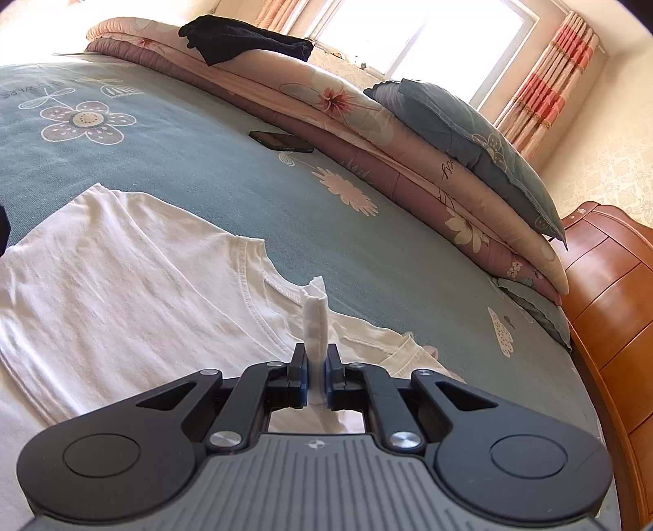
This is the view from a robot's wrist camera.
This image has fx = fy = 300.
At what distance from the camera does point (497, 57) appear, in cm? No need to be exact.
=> It's roughly 157 cm from the lens.
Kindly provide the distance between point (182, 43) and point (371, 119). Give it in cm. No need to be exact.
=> Roughly 59 cm in a straight line.
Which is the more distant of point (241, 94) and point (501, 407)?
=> point (241, 94)
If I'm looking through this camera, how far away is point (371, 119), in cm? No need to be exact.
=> About 66 cm.
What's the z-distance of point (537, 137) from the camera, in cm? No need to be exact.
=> 159 cm.
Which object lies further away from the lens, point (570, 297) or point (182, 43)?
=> Point (570, 297), I'd say.
